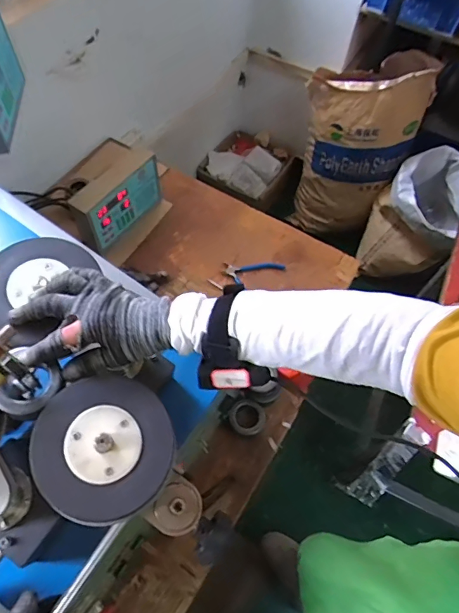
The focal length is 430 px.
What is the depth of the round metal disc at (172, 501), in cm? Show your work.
Opposite edges: (195, 486), (160, 533)
Real size ≈ 6.7 cm
Size in the image = √((195 − 160)² + (533 − 486)²) = 59 px
Distance from the camera = focal length × real size / size in the image = 430 × 6.7 / 59 = 48.8 cm
